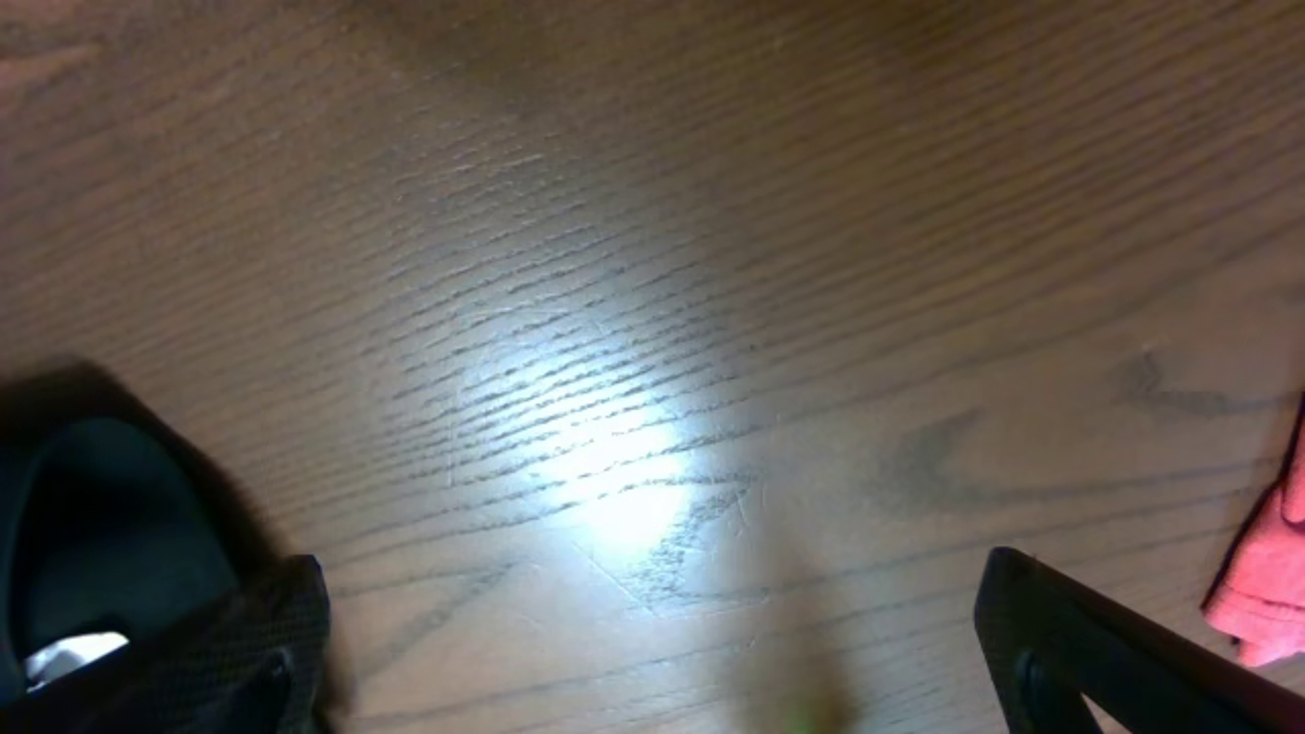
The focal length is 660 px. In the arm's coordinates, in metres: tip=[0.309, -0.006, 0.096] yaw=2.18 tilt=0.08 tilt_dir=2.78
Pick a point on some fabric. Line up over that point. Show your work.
Fabric: at (1257, 600)
Going straight down, the gripper lands at: (624, 346)
Offset right in the image ≈ 0.230 m
Offset up in the image ≈ -0.102 m
Image right, in the arm's axes = (cos(yaw), sin(yaw)) = (cos(2.18), sin(2.18)) = (-0.572, 0.820)
Image up, in the arm's axes = (-sin(yaw), cos(yaw)) = (-0.820, -0.572)
Move = offset right · image right + offset up · image up = 0.230 · (-0.572, 0.820) + (-0.102) · (-0.820, -0.572) = (-0.048, 0.247) m
New position = tip + move = (0.309, -0.006) + (-0.048, 0.247) = (0.261, 0.241) m
Distance to move = √((-0.048)² + 0.247²) = 0.252 m
Lined up already (within 0.02 m)? 0.252 ≥ 0.02, so no
